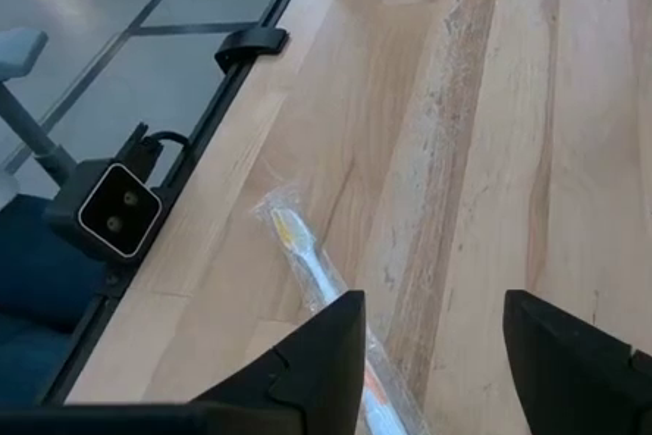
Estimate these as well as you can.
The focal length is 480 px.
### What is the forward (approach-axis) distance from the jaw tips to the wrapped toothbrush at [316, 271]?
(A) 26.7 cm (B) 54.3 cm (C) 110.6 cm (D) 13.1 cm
(D)

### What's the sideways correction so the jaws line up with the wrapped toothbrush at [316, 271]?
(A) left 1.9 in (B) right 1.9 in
(A)

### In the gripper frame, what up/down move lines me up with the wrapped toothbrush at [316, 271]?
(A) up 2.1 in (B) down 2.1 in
(B)

